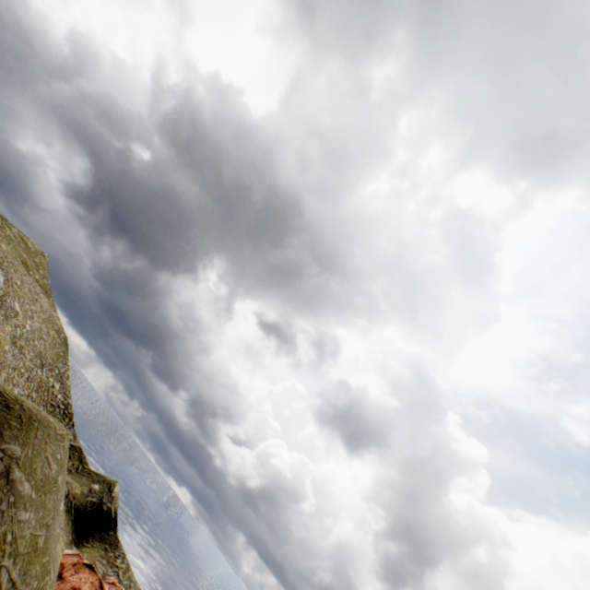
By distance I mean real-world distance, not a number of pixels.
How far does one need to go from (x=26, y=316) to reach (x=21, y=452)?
1318 inches

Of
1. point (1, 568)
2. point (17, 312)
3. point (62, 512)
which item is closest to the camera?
point (1, 568)

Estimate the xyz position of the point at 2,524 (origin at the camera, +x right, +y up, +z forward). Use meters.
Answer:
(-15.45, -12.09, 15.57)

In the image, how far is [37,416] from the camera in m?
21.0

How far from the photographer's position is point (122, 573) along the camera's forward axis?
1216 inches

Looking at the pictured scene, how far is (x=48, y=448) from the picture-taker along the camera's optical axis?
20406mm

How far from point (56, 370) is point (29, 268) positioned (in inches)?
963

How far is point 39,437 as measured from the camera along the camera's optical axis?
19969 mm

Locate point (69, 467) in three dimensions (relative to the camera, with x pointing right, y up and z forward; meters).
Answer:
(-28.25, -21.66, 36.97)

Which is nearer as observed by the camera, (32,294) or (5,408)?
(5,408)

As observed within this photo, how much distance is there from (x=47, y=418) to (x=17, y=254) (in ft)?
162

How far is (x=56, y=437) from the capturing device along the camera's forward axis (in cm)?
2139

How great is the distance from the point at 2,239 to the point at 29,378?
2507cm

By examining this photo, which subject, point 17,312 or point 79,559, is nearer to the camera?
point 79,559

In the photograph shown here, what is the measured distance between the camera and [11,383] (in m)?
35.8

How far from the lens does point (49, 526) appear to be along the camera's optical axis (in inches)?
743

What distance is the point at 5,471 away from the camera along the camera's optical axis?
658 inches

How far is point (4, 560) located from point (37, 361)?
34386 millimetres

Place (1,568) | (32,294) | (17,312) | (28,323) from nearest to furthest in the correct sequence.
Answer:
(1,568), (17,312), (28,323), (32,294)

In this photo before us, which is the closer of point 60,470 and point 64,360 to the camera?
point 60,470

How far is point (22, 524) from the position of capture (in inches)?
662

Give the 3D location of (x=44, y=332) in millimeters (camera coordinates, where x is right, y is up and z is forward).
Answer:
(-39585, -5905, 46656)

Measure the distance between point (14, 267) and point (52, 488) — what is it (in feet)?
124
